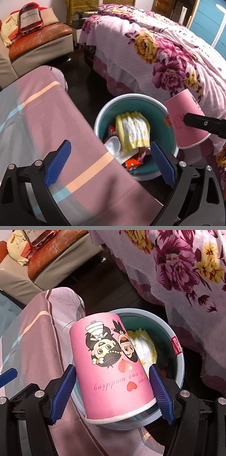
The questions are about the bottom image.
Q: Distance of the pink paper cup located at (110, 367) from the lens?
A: Approximately 9.4 centimetres
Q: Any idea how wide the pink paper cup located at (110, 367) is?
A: Approximately 5.2 centimetres
